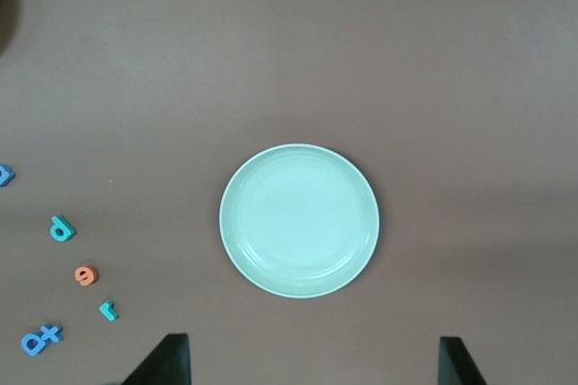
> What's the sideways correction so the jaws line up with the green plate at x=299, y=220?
46 mm to the left.
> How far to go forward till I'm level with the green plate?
Roughly 382 mm.
